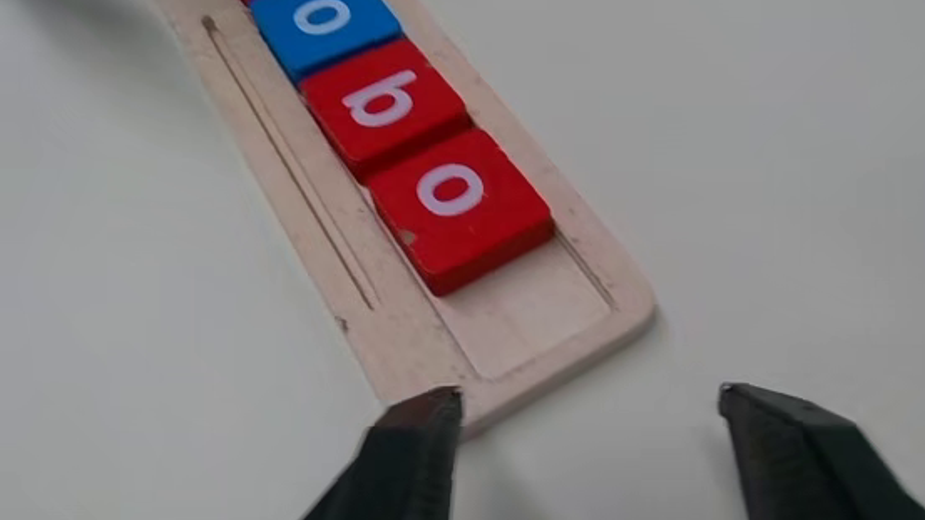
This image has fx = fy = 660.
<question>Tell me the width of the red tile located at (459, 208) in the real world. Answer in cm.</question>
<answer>about 3.0 cm</answer>
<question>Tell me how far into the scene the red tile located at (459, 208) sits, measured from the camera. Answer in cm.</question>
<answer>about 13.7 cm</answer>
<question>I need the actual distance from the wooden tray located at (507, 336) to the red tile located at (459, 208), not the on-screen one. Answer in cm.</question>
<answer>about 2.9 cm</answer>
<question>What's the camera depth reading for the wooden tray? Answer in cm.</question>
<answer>about 13.1 cm</answer>
